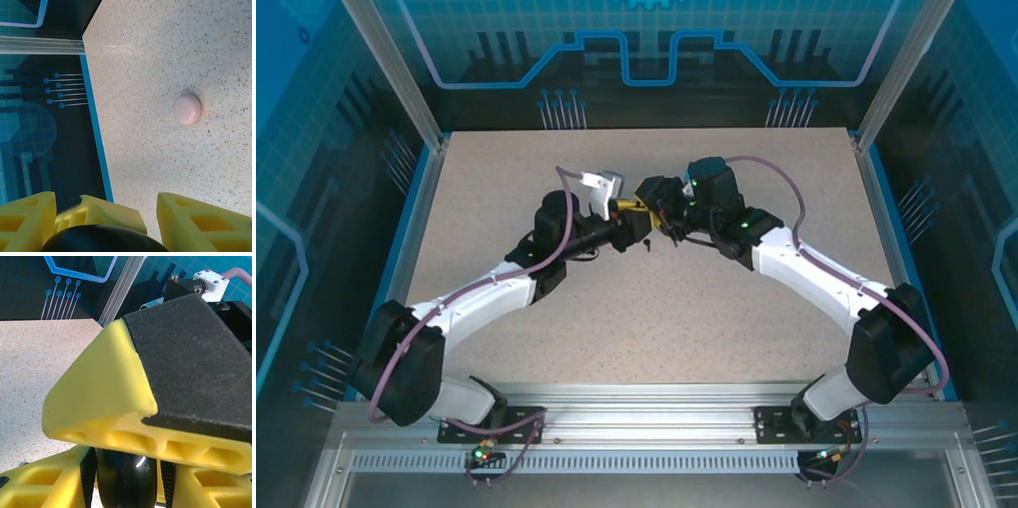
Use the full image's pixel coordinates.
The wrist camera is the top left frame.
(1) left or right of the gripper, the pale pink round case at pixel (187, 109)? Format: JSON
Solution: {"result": "right"}
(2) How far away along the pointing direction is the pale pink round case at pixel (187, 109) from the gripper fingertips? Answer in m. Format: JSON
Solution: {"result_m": 0.236}
